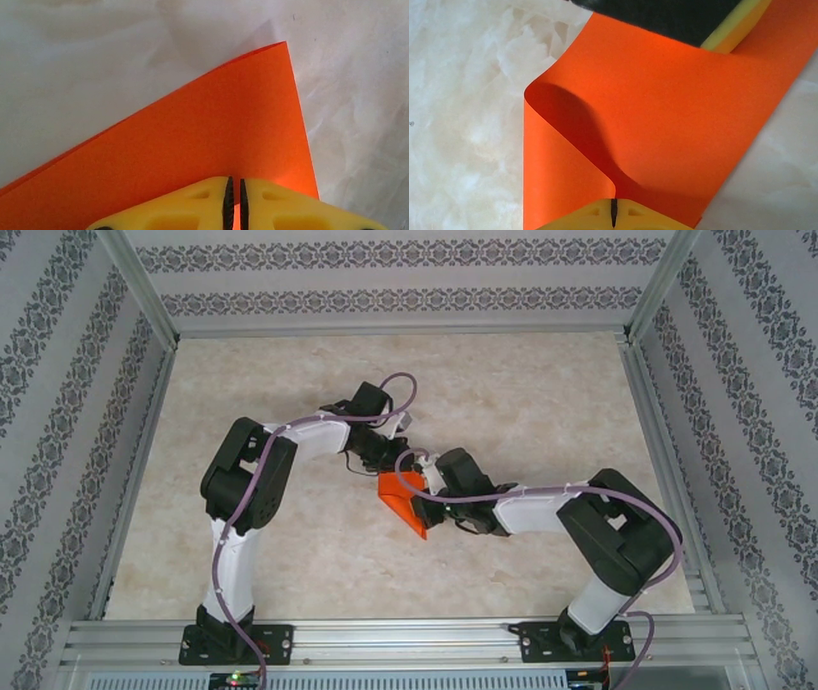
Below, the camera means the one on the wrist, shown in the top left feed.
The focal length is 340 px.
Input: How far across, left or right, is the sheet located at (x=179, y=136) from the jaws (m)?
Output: Left: 0.014 m
